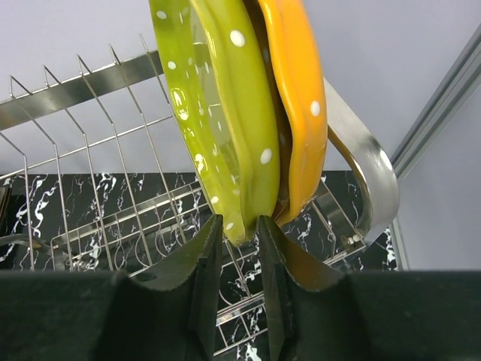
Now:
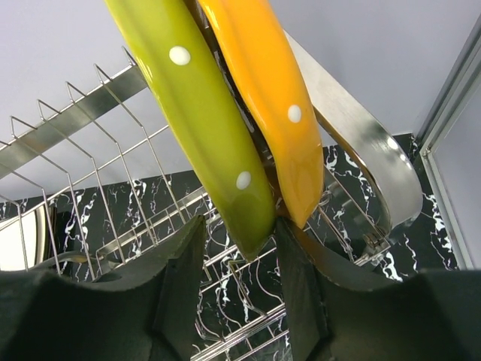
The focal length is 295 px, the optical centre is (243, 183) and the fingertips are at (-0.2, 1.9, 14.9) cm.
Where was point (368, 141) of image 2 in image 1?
[364, 149]
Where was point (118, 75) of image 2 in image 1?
[128, 60]
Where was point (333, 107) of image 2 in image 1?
[336, 117]
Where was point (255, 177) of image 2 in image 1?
[274, 157]
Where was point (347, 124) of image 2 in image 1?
[347, 132]
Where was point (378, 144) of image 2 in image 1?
[372, 153]
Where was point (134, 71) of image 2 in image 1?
[149, 57]
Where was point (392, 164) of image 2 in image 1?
[381, 171]
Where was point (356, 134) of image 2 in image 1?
[354, 141]
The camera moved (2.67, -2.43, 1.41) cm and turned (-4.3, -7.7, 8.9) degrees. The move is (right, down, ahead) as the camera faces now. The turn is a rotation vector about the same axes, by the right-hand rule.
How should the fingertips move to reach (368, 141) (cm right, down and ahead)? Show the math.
Match in image 1: (364, 149)
Lens distortion: small
Corrected for the turn = (364, 149) rotated by (4.3, 7.7, -8.9) degrees = (406, 100)
Disparity in y = 100 − 141 = -41 px
Pixels from centre = 100 − 183 = -83 px
Depth = (focal length × move down − pixels from centre × move ahead) / disparity = (295 × (-2.43) − (-83) × 1.41) / (-41) = (-716.85 − (-117.03)) / (-41) = -599.82 / (-41) = 14.6 cm
Right of the camera = (x − centre x) × depth / focal length = (368 − 243) × 14.6 / 295 = 6.2 cm
Down from the camera = (y − centre y) × depth / focal length = (141 − 183) × 14.6 / 295 = -2.1 cm
From the fingertips = (right, down, depth) − fingertips = (6.2, -2.1, 14.6) − (-0.2, 1.9, 14.9) = (6.4, -4.0, -0.3) cm
Would closing now pinch that exact spot? no
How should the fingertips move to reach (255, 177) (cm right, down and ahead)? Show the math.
Match in image 1: (274, 157)
Lens distortion: small
Corrected for the turn = (274, 157) rotated by (4.3, 7.7, -8.9) degrees = (309, 126)
Disparity in x = 309 − 255 = 54 px
Pixels from centre = 309 − 243 = 66 px
Depth = (focal length × move right − pixels from centre × move ahead) / disparity = (295 × 2.67 − 66 × 1.41) / 54 = (787.65 − 93.06) / 54 = 694.59 / 54 = 12.9 cm
Right of the camera = (x − centre x) × depth / focal length = (255 − 243) × 12.9 / 295 = 0.5 cm
Down from the camera = (y − centre y) × depth / focal length = (177 − 183) × 12.9 / 295 = -0.3 cm
From the fingertips = (right, down, depth) − fingertips = (0.5, -0.3, 12.9) − (-0.2, 1.9, 14.9) = (0.7, -2.2, -2.0) cm
Would closing now pinch that exact spot? no
